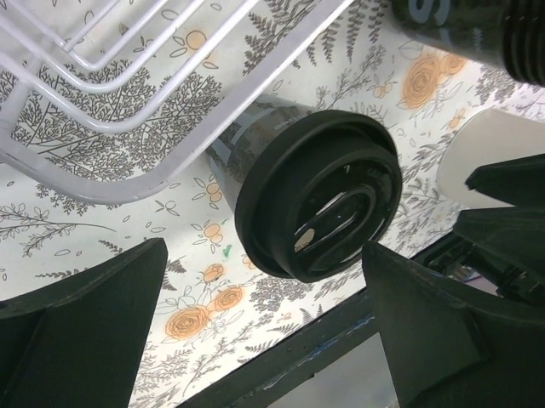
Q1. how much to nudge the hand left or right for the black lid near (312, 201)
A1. About 2.0 cm right, I think.

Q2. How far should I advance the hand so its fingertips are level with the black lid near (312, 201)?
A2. About 0.7 cm along the axis.

